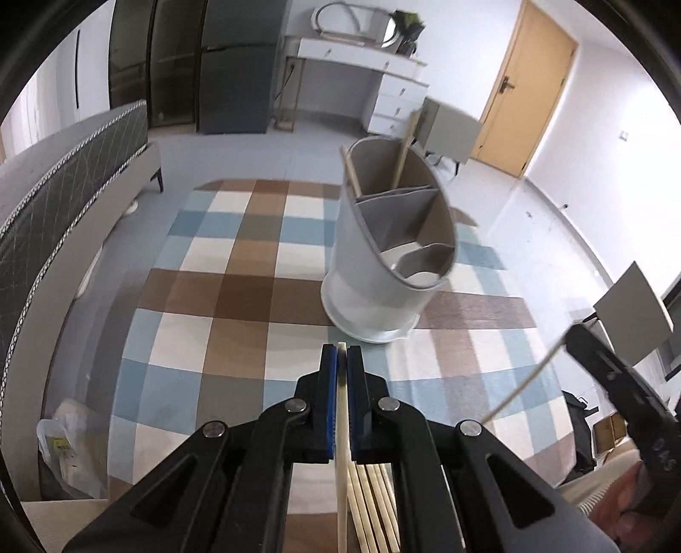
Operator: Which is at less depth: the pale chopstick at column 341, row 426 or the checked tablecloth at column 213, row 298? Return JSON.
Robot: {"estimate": "pale chopstick"}
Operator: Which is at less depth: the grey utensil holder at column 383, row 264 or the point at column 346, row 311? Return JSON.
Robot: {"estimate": "grey utensil holder at column 383, row 264"}
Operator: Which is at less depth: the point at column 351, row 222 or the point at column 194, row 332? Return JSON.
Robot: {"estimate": "point at column 351, row 222"}
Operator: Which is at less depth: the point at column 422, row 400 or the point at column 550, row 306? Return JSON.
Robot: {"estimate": "point at column 422, row 400"}
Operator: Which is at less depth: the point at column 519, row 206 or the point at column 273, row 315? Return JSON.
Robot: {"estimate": "point at column 273, row 315"}
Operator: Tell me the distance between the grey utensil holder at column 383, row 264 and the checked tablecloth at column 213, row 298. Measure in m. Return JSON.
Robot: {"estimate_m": 0.197}
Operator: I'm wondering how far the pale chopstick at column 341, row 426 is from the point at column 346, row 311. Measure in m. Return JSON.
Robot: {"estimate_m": 0.142}
